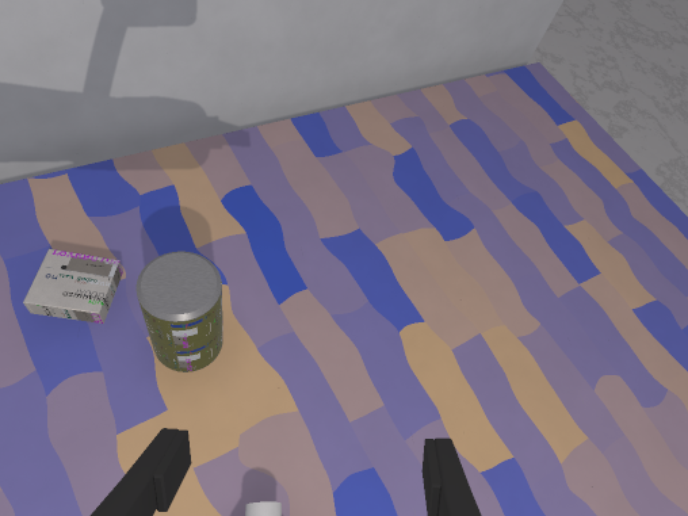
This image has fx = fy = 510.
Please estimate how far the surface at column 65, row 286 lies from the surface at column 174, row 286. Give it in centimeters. 15.7 cm
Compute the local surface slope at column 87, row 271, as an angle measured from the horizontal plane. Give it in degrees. 0 deg
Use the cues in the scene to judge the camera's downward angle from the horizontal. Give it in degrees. 55 deg
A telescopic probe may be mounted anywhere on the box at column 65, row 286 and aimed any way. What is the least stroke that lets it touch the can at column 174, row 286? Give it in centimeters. 5.0 cm
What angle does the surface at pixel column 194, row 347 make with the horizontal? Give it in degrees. 90 deg
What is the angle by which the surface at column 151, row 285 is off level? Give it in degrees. 0 deg
